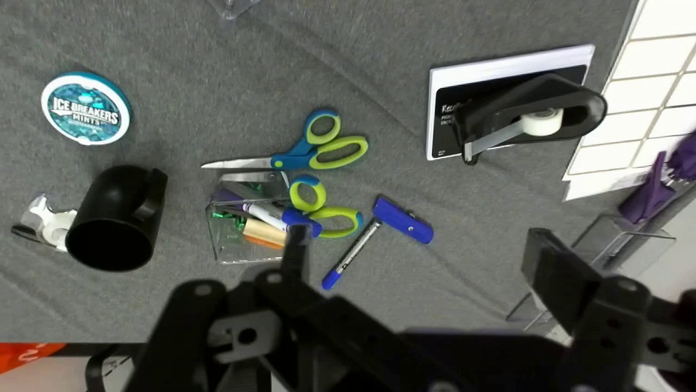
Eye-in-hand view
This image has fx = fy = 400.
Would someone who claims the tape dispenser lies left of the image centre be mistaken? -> yes
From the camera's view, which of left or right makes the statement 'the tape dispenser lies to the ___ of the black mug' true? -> right
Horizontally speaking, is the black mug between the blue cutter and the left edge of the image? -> yes
